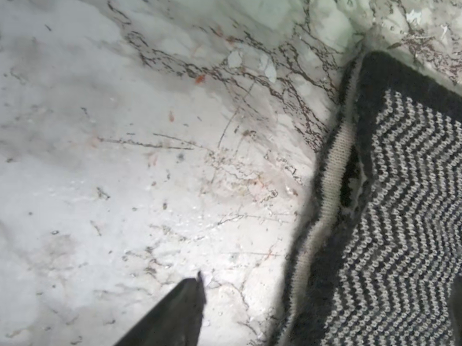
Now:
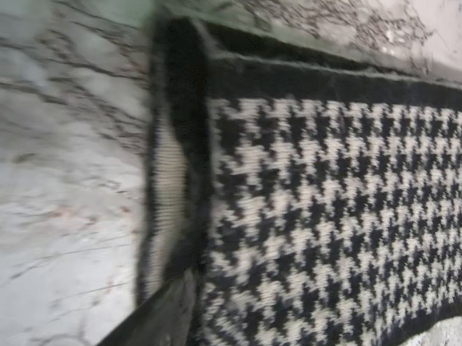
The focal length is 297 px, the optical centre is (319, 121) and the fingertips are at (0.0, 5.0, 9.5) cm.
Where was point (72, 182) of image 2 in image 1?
[270, 160]
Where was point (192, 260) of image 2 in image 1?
[338, 253]
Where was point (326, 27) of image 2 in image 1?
out of view
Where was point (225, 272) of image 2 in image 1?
[358, 269]
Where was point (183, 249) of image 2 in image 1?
[330, 239]
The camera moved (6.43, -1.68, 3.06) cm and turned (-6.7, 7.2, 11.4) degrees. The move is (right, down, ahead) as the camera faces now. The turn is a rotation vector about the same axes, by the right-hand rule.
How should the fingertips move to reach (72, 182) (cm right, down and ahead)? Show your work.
Same point in image 1: (270, 160)
Lens distortion: small
Corrected for the turn = (270, 160) rotated by (6.7, -7.2, -11.4) degrees = (237, 139)
Shift in x = 237 − 72 = 165 px
Pixels from centre = 237 − 319 = -82 px
Depth = (focal length × move right − pixels from centre × move ahead) ÷ shift = (297 × 6.43 − (-82) × 3.06) ÷ 165 = (1909.71 − (-250.92)) ÷ 165 = 2160.63 ÷ 165 = 13.1 cm
Right of the camera ≈ -10.9 cm
Down from the camera ≈ 2.5 cm
From the fingertips = (right, down, depth) − fingertips = (-10.9, 2.5, 13.1) − (0.0, 5.0, 9.5) = (-10.9, -2.5, 3.6) cm
Would the fingertips close on that exact spot? no
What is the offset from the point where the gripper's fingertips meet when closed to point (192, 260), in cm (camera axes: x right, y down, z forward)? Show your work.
Same point in image 1: (338, 253)
Lens distortion: small
Corrected for the turn = (338, 253) rotated by (6.7, -7.2, -11.4) degrees = (322, 211)
Shift in x = 322 − 192 = 130 px
Pixels from centre = 322 − 319 = 3 px
Depth = (focal length × move right − pixels from centre × move ahead) ÷ shift = (297 × 6.43 − 3 × 3.06) ÷ 130 = (1909.71 − 9.18) ÷ 130 = 1900.53 ÷ 130 = 14.6 cm
Right of the camera ≈ -6.3 cm
Down from the camera ≈ 6.4 cm
From the fingertips = (right, down, depth) − fingertips = (-6.3, 6.4, 14.6) − (0.0, 5.0, 9.5) = (-6.3, 1.4, 5.1) cm
Would the fingertips close on that exact spot? no
